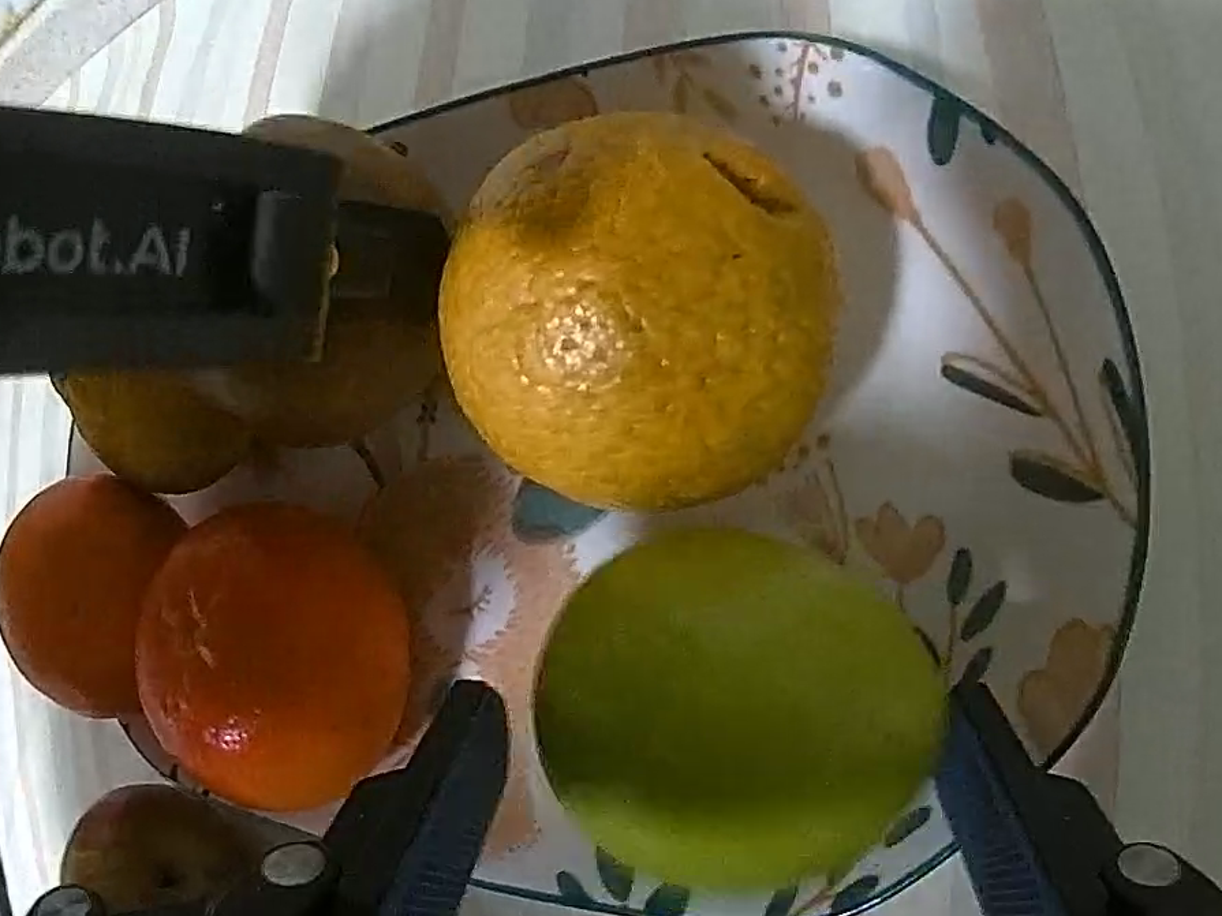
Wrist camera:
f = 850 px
Toward the green fruit @ (737, 702): must the plate @ (997, 374) shift left or right in the frame?
left
In terms of the image's left and right, which way does the plate @ (997, 374) go to reach the large yellow citrus?
left
With respect to the picture, does the green fruit @ (737, 702) head down or up to reach the plate @ (997, 374)?
up
Which direction in the image, down or up, should the brown pear-like fruit @ (157, 845) be moved toward the green fruit @ (737, 702)?
up
Keeping the camera still, which direction would the brown pear-like fruit @ (157, 845) have to move to be centred left-to-right in the image? Answer left or right.
right
The large yellow citrus doesn't move. Which direction in the frame, up or down, does the brown pear-like fruit @ (157, 845) have to travel to reach it?
up
